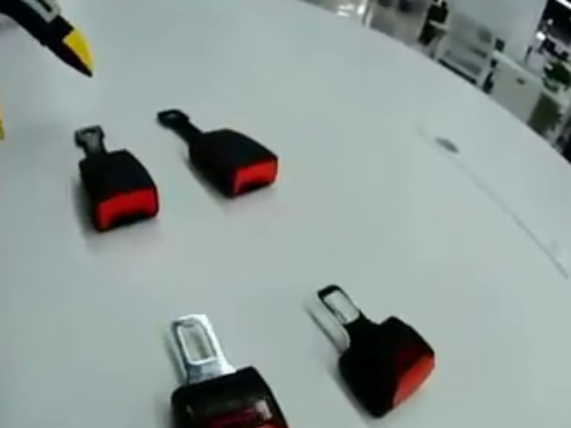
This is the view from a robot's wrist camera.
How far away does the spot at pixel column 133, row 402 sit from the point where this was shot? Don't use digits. seventeen centimetres
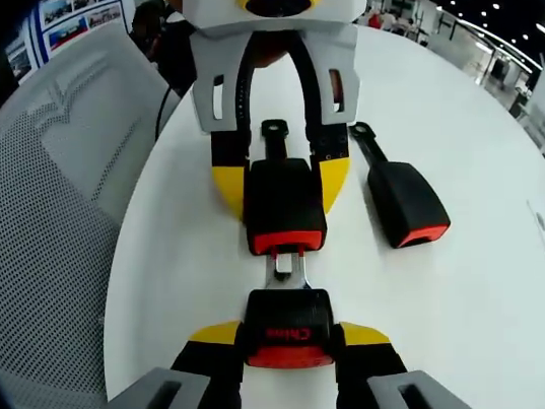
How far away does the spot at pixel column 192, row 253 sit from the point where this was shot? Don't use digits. fifteen centimetres
